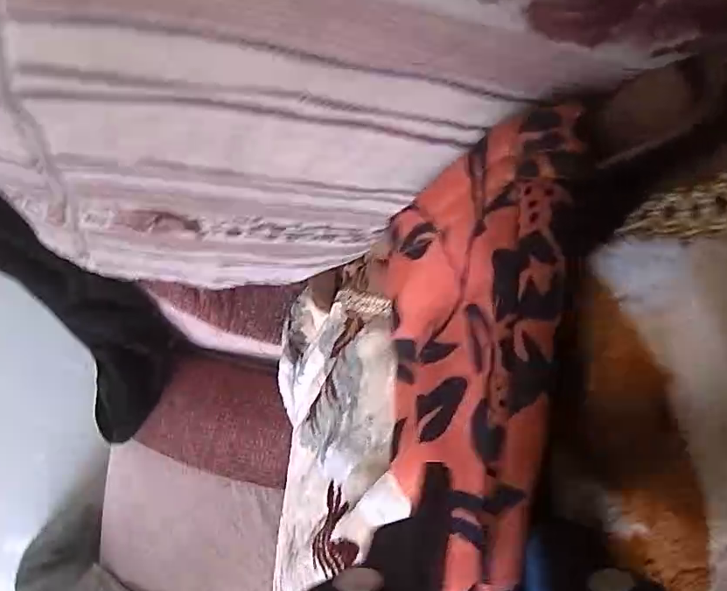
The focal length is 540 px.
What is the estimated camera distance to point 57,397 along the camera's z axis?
28.83 inches

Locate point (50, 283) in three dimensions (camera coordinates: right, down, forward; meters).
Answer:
(-0.330, -0.018, 0.492)

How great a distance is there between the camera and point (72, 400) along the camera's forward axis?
0.74 meters

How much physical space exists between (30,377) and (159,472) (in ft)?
1.26

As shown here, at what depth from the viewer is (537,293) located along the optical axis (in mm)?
100

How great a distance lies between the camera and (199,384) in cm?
53.3

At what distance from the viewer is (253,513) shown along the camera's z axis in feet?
1.64

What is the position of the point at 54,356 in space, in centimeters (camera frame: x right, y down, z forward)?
(-49.0, 8.3, 73.7)

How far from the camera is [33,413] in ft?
2.35

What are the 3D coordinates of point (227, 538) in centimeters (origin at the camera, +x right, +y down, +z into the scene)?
(-14.6, 23.6, 49.1)

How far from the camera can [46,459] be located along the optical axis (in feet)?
2.35

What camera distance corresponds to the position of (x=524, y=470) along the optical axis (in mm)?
94

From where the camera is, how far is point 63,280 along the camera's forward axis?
0.49 metres

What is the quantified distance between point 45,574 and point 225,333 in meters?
0.41
